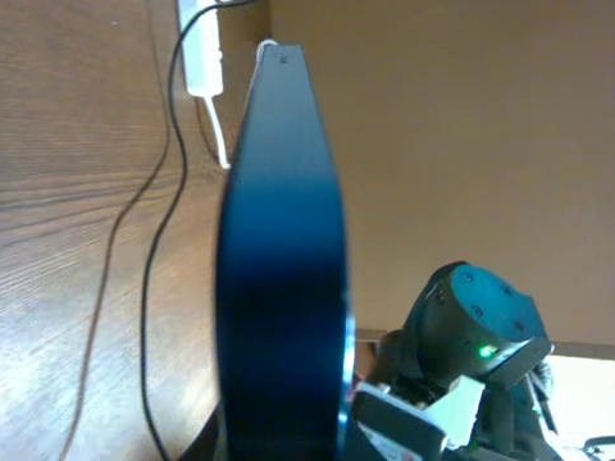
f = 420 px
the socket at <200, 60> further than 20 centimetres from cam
Yep
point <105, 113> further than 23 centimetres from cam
Yep
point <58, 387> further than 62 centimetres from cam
Nope
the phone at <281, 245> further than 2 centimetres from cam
Yep
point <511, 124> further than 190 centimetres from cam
Nope
